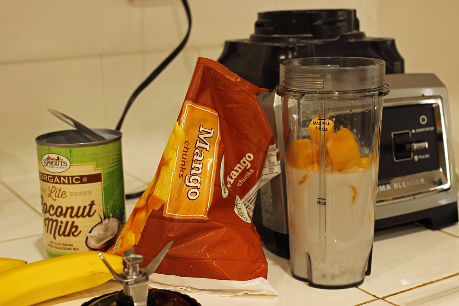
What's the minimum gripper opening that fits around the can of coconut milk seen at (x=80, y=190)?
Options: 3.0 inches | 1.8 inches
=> 3.0 inches
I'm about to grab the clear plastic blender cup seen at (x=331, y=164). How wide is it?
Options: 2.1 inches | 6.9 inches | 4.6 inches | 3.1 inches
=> 3.1 inches
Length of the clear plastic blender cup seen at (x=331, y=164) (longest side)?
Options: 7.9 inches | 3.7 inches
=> 7.9 inches
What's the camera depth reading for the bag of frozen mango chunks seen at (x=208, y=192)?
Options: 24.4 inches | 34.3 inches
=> 24.4 inches
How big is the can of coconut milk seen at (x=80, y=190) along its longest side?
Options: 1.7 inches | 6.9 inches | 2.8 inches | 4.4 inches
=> 4.4 inches
